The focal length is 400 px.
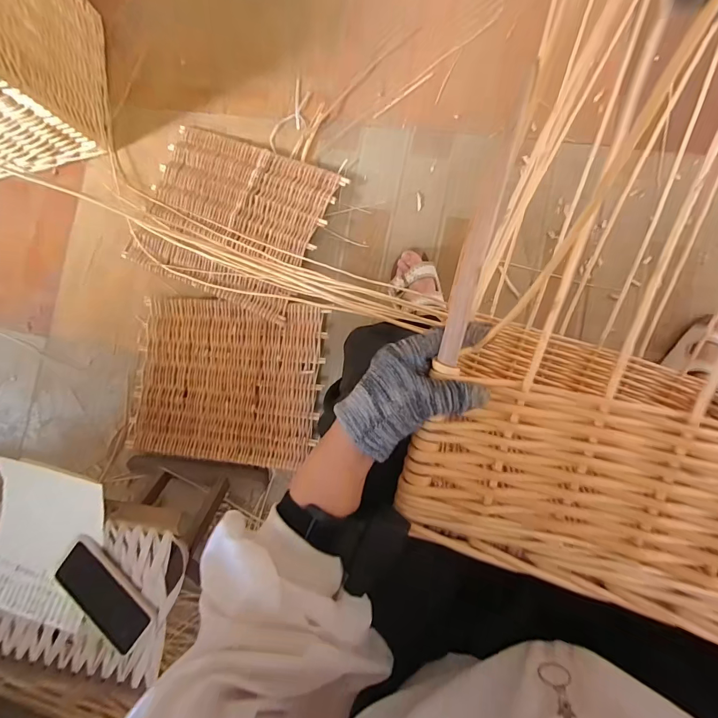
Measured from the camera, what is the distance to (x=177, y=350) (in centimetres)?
87.4

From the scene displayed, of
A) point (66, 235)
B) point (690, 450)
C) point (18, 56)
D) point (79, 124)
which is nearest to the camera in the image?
point (690, 450)

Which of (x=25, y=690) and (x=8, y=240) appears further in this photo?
(x=8, y=240)

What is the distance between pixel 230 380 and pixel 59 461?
0.45 metres

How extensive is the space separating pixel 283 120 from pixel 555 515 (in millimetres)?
918

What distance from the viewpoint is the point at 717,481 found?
293 mm

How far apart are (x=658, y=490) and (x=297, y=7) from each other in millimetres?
1090

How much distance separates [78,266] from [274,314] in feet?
1.73

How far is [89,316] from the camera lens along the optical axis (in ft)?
3.04

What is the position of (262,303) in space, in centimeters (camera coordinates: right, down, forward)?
(-20.2, -11.6, 82.6)

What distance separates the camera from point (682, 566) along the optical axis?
1.013ft

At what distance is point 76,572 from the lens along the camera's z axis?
0.55 meters

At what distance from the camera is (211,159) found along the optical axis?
0.88 m

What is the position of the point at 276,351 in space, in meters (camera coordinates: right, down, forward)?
(-0.173, -0.015, 0.826)

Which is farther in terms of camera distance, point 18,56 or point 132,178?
point 132,178

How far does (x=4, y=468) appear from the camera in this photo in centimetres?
54.6

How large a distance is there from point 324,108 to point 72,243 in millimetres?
674

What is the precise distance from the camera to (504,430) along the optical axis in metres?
0.31

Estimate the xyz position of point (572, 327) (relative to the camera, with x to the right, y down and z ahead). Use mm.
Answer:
(325, -48, 601)

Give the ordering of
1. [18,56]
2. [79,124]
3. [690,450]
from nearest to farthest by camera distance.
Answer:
[690,450] → [18,56] → [79,124]

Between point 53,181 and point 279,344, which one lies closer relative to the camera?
point 279,344

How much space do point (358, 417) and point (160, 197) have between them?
85.3 cm

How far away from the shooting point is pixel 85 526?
56.6 cm
